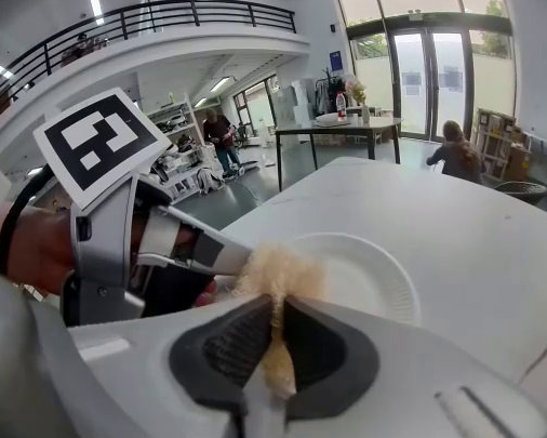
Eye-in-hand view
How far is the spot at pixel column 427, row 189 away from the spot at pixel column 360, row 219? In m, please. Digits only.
0.15

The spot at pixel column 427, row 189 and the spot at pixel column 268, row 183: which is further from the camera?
spot at pixel column 268, row 183

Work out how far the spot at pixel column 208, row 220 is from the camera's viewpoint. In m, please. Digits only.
2.07

